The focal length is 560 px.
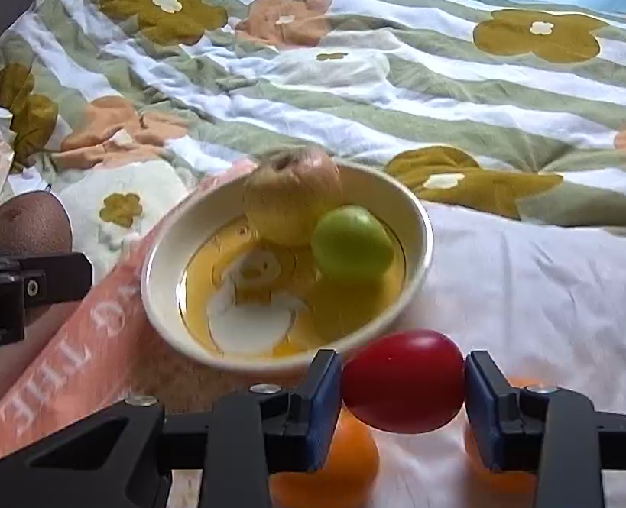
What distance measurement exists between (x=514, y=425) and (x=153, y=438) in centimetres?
6.4

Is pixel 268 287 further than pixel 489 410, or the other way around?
pixel 268 287

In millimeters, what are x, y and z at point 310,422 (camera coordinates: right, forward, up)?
(-1, 107, -32)

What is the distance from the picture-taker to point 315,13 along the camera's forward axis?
1236mm

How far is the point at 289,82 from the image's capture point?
1054mm

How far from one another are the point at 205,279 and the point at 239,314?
1.84 inches

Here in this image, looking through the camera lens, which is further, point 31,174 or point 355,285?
point 31,174

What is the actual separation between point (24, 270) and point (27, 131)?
0.99m

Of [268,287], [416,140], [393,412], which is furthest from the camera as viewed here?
[416,140]

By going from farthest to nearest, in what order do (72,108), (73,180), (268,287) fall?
(72,108), (73,180), (268,287)

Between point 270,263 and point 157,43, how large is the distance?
3.073 feet

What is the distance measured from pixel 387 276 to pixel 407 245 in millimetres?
26

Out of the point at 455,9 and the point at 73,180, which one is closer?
the point at 73,180

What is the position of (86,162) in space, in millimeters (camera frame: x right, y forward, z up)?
(-404, 946, 156)

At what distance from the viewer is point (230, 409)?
0.10m

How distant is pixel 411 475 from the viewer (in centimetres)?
28.2

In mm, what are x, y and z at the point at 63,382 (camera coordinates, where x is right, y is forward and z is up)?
(-174, 360, -88)

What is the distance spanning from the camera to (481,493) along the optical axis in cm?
26.6

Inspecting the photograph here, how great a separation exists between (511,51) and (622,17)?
34.6 cm

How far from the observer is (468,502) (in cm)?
26.3

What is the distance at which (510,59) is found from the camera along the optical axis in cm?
96.3

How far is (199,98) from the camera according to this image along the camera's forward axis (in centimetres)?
107.6

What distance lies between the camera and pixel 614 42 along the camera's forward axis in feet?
3.08
